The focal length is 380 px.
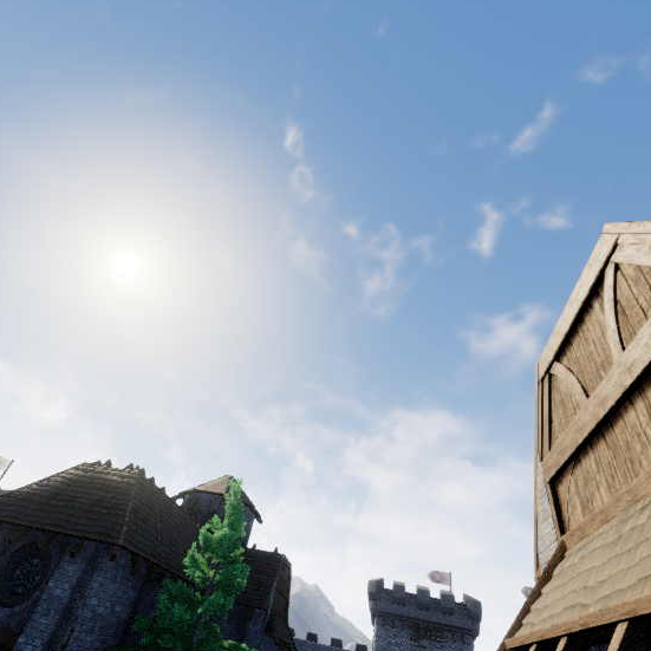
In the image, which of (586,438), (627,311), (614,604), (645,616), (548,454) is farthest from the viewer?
(548,454)

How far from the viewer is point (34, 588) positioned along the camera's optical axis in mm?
12026

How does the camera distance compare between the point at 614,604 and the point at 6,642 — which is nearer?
the point at 614,604

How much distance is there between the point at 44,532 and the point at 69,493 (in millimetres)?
1653

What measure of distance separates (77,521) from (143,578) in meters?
3.66

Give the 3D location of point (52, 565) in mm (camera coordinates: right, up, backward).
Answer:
(-9668, -8487, -12352)

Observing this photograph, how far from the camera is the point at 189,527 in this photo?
1985cm

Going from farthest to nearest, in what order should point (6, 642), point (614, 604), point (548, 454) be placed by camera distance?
point (6, 642), point (548, 454), point (614, 604)

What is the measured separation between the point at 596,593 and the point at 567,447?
2494mm

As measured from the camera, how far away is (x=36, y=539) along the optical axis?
13.0 m

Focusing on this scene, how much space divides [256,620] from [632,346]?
23.8m

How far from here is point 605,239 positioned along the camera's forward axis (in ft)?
17.2

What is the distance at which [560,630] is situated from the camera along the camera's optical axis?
3.90 meters

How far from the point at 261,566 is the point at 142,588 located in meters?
10.5

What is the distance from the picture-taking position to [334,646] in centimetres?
4366

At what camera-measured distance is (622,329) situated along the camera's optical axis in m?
4.87

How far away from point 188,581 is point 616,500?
60.8 feet

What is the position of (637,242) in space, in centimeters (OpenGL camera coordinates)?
(352, 92, -458)

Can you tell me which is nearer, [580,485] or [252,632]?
[580,485]

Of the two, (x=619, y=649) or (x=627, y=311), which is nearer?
(x=619, y=649)

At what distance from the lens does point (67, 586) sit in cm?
1162

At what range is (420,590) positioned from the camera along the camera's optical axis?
134ft

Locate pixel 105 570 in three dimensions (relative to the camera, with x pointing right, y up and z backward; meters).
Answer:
(-7.67, -8.52, -12.26)
